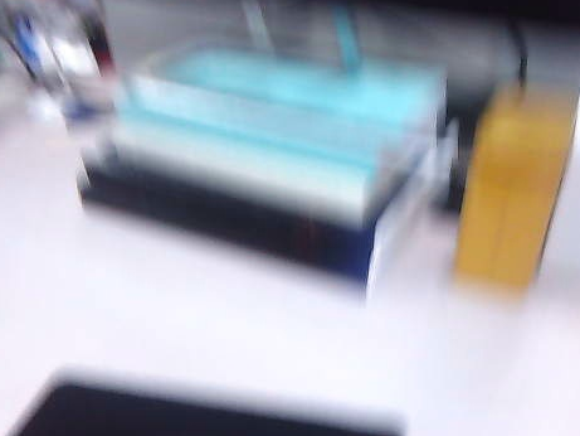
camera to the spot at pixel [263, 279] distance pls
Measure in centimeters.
~44.8 cm.
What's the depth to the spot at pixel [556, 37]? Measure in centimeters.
~38.4 cm.
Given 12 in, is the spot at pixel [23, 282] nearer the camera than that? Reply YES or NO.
NO.
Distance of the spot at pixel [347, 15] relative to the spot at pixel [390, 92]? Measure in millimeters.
~75 mm.
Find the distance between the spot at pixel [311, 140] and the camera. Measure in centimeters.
~45.2 cm.
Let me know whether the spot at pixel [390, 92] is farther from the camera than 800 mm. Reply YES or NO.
NO.
